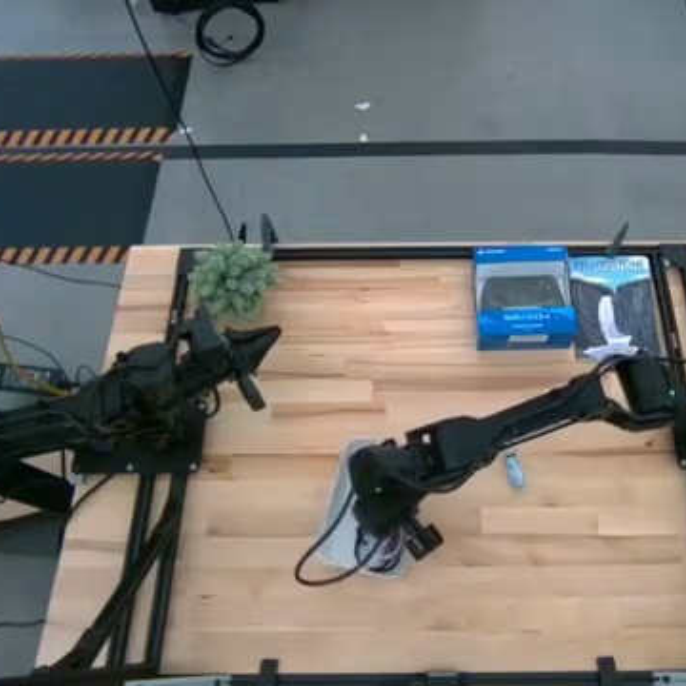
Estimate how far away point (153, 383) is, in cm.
78.9
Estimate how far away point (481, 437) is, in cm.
75.4
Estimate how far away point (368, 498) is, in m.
0.838
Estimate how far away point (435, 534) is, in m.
0.877
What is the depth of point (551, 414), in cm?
72.1
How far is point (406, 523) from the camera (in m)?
0.890
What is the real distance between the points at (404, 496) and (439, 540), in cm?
9.3
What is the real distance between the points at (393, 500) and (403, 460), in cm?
9.7
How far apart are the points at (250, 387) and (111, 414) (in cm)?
18.9
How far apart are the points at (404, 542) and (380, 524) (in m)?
0.064
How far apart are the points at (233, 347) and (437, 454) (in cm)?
36.4
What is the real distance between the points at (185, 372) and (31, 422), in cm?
21.5
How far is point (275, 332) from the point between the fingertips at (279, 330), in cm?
1.1
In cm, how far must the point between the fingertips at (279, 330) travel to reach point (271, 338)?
2.2
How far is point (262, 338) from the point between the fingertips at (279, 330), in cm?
2.8
